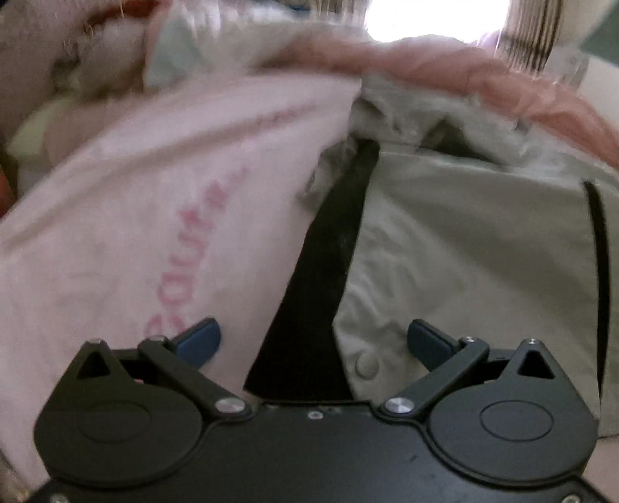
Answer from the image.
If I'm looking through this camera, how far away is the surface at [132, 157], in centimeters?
26.7 centimeters, roughly.
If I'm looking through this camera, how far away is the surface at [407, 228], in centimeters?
18.5 centimeters, roughly.
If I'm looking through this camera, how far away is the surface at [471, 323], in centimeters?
13.5 centimeters, roughly.
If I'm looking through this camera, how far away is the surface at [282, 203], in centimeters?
23.5 centimeters, roughly.
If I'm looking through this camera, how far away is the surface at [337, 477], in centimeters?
4.0 centimeters, roughly.
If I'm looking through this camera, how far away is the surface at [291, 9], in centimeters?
147.3 centimeters, roughly.
